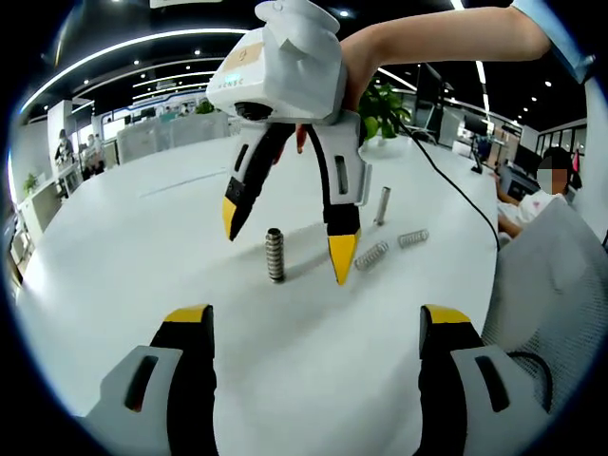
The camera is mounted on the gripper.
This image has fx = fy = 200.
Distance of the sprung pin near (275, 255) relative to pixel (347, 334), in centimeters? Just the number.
9.3
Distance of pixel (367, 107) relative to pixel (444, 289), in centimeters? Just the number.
59.2
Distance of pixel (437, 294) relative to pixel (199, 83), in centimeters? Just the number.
676.1
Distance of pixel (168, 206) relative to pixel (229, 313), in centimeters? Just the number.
26.9
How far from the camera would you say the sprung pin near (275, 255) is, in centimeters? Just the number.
17.2
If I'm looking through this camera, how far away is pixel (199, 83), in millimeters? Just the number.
4198
